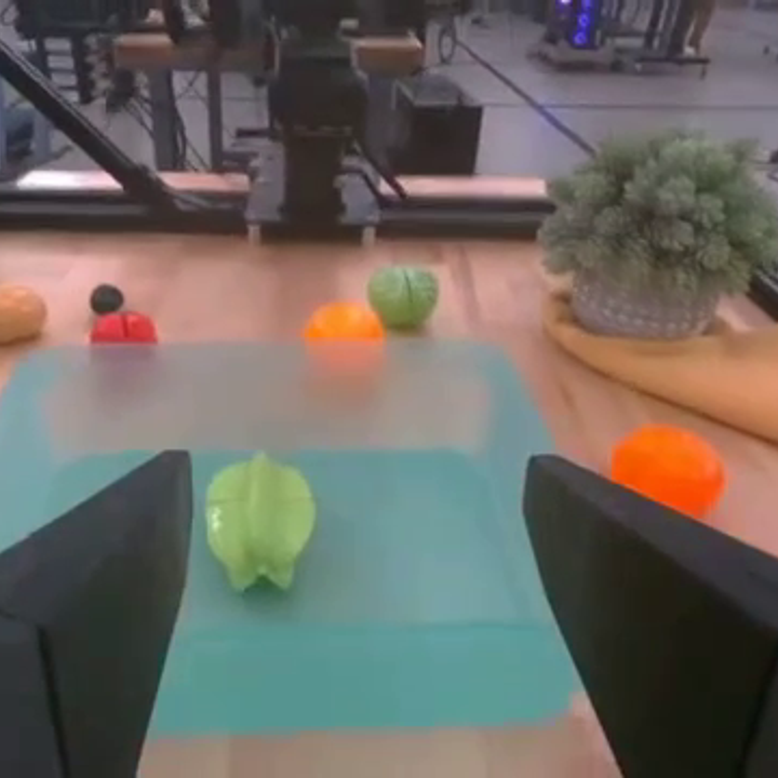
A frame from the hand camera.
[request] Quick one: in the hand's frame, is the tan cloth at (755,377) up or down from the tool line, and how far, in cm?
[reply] Down: 8.9 centimeters.
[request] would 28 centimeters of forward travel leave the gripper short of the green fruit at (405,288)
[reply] Yes.
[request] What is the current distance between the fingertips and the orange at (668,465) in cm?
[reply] Around 29.9 centimeters.
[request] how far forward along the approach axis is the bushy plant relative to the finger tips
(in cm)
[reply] Around 32.3 centimeters.
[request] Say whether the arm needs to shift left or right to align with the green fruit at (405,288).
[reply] Right.
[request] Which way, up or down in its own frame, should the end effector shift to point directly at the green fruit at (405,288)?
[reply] Down.
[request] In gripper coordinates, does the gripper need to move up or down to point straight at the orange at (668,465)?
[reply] Down.
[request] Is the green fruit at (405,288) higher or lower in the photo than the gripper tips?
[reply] Higher.
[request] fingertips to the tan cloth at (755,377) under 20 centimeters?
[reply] No.
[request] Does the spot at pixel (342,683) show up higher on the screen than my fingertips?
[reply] No.
